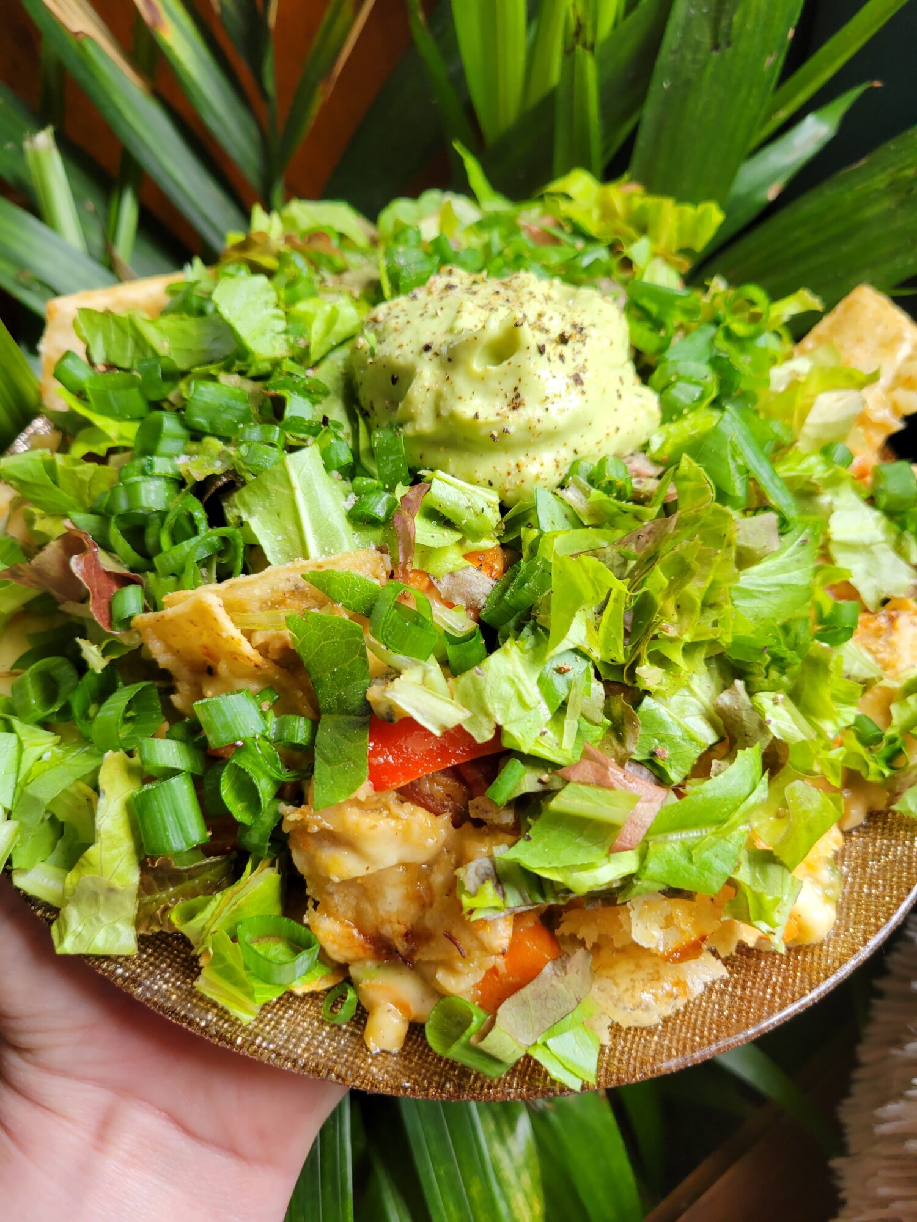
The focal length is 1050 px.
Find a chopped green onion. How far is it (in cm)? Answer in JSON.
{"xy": [760, 465], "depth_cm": 27.5}
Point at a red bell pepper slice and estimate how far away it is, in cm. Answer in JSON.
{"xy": [418, 750], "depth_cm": 22.7}
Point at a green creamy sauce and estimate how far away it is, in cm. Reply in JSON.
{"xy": [502, 377], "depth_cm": 25.7}
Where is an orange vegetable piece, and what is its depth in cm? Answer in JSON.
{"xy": [517, 963], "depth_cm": 23.1}
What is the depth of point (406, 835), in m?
0.225
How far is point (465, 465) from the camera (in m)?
0.262
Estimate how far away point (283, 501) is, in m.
0.256
